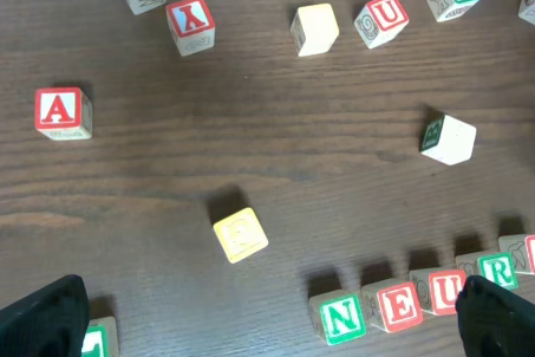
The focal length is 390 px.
To keep the pale cube @ x=451, y=134 from colliding with the yellow-faced cube @ x=239, y=232, which sideways direction in the image should it not be moved, right or left?
left
If the arm must approach the yellow-faced cube @ x=239, y=232 from the side without crossing over the pale cube @ x=451, y=134 in the image, should it come from the left or right?
left
